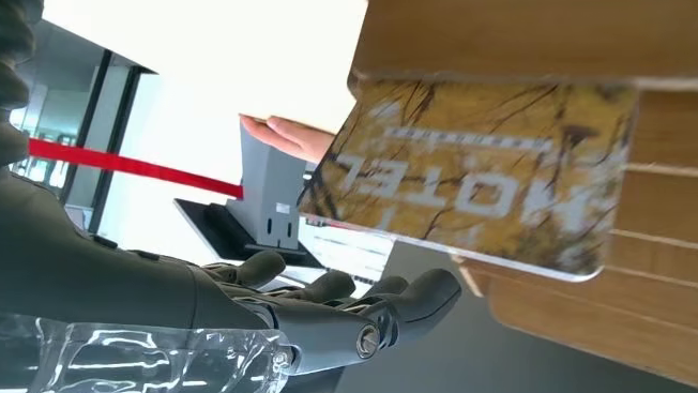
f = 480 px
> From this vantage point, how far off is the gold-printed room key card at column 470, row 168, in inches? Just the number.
3.4
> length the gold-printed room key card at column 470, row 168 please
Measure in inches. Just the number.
2.2
